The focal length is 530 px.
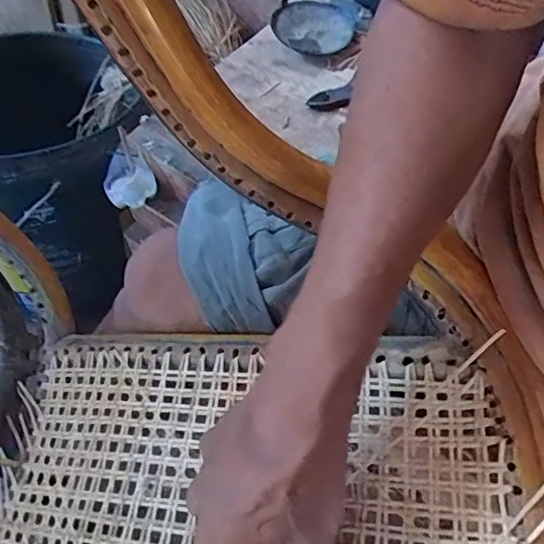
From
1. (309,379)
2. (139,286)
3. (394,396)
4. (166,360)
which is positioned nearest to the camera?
(309,379)

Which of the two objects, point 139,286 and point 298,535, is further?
point 139,286

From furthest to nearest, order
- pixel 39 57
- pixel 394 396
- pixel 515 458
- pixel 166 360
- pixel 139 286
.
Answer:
pixel 39 57 → pixel 139 286 → pixel 166 360 → pixel 394 396 → pixel 515 458

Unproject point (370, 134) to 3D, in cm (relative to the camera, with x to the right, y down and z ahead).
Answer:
(4.7, -6.5, 25.0)

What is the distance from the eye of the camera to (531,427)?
0.293m

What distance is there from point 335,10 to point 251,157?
44.1cm

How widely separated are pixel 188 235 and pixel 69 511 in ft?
0.678

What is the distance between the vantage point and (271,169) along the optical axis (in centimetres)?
32.6

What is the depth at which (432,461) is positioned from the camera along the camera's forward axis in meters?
0.298

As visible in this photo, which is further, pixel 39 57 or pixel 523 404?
pixel 39 57

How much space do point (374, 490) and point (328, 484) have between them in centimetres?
7.8

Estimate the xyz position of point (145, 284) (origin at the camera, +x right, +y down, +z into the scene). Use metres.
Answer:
(-0.102, 0.010, 0.426)

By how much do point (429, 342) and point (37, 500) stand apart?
0.294 metres

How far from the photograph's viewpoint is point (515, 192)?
1.014 ft

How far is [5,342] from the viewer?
0.436 metres

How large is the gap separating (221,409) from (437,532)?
5.93 inches

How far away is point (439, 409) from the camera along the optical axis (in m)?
0.310

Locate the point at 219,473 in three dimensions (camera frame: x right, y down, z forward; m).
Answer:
(-0.026, 0.099, 0.258)

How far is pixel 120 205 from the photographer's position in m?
0.581

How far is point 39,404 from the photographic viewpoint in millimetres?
426

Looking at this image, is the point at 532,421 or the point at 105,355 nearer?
the point at 532,421

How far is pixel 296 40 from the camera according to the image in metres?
0.639

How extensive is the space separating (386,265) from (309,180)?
0.361 feet
